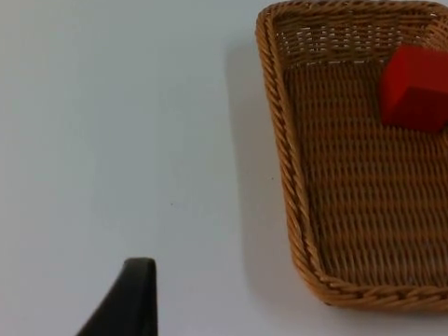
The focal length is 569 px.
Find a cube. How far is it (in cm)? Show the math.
Location: (421, 88)
Edges: (414, 130), (430, 48)
Size in pixels = sqrt((430 - 414)^2 + (130 - 48)^2) = 84 px
Physical size: about 6.8 cm
Depth = focal length * physical size / size in pixels = 569 * 6.8 / 84 = 46.1 cm
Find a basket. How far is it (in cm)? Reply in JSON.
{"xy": [283, 139], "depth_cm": 42.1}
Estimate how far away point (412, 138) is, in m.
0.486
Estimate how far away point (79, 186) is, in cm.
47.2
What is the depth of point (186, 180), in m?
0.475
